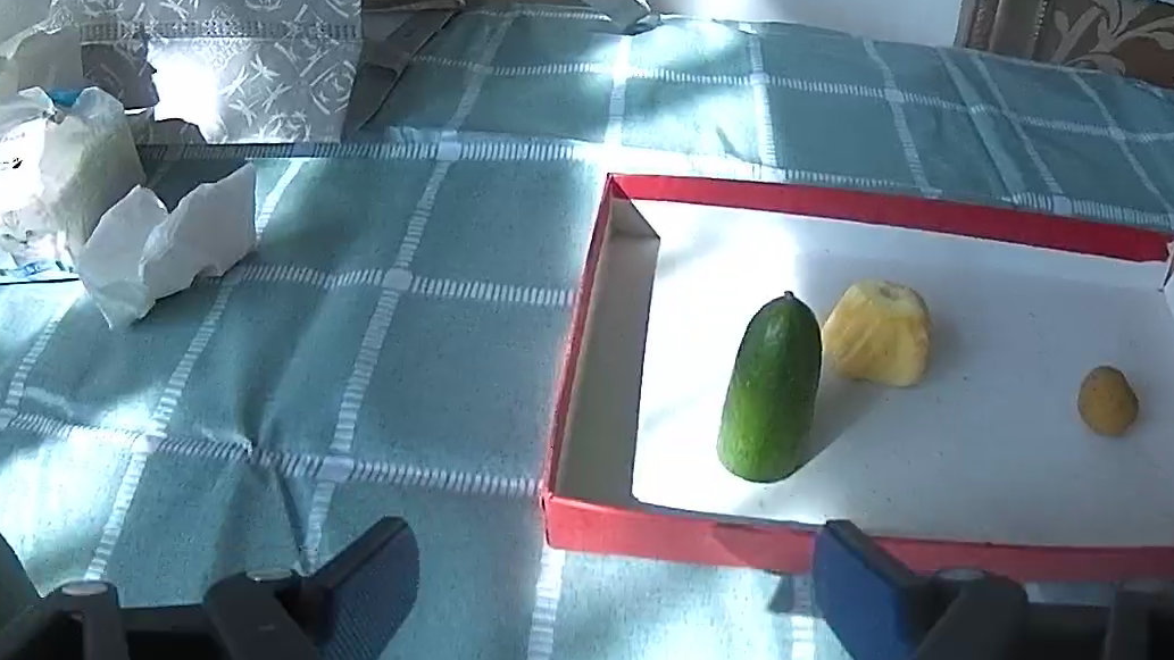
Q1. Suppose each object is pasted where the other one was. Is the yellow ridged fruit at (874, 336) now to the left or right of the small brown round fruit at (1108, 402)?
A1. right

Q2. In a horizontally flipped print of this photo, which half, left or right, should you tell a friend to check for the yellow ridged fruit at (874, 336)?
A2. left

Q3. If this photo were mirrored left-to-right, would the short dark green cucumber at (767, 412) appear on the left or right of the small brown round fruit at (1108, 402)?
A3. right

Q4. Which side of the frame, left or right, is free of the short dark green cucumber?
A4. left

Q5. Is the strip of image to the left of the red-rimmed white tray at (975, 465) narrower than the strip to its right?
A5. no

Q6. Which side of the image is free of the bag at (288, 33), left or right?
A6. right

